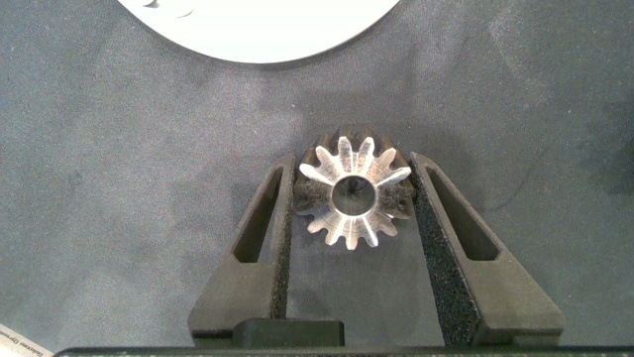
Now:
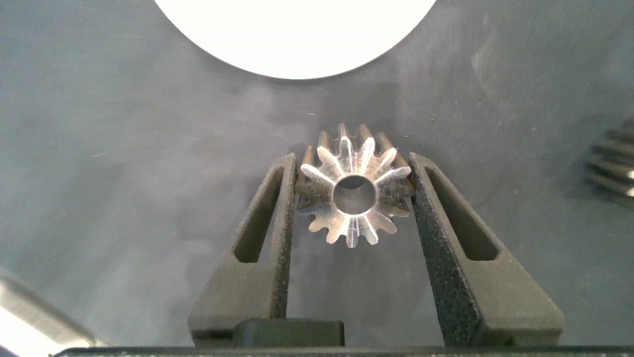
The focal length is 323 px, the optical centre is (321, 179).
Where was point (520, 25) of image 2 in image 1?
out of view
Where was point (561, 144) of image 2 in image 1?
[603, 128]
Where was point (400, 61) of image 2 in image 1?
[399, 32]
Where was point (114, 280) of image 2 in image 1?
[85, 303]
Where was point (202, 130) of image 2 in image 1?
[166, 130]
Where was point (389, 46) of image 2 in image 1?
[385, 14]
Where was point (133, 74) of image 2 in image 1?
[77, 67]
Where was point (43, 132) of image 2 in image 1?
out of view
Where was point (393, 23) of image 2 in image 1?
out of view
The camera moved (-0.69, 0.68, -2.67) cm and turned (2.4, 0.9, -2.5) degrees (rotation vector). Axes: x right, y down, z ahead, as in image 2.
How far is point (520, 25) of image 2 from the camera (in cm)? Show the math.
Same point in image 1: out of view, so can't triangulate
Estimated depth ≈ 13.8 cm
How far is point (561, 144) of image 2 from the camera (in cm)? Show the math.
Same point in image 1: (603, 128)
Lens distortion: small
With the camera's turn undone = (603, 128) rotated by (-2.4, -0.9, 2.5) degrees = (594, 154)
Parallax in x = 594 − 561 = 33 px
Pixels from centre = 594 − 321 = 273 px
Depth = (focal length × move right − pixels from centre × move ahead) / parallax = (323 × (-0.69) − 273 × (-2.67)) / 33 = (-222.87 − (-728.91)) / 33 = 506.04 / 33 = 15.3 cm
